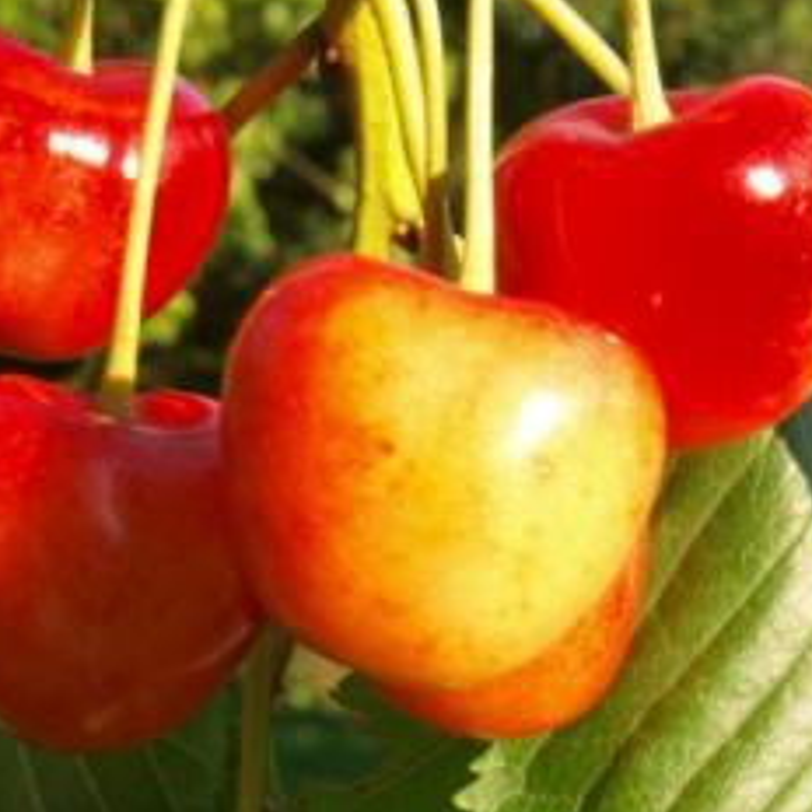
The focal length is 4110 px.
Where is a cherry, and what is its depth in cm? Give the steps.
Position in the image: (432, 467)
Opposite edges: (225, 383), (631, 547)
Apparent span = sqrt((631 - 225)**2 + (547 - 383)**2) = 438 px
Physical span ~ 2.3 cm
Depth = focal length * physical span / apparent span = 4110 * 2.3 / 438 = 21.6 cm
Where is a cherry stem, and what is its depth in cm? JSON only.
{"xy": [162, 120], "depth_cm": 23.6}
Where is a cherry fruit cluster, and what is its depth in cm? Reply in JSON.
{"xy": [344, 397], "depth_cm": 21.1}
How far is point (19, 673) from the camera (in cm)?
23.2
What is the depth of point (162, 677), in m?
0.23
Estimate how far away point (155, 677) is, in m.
0.23
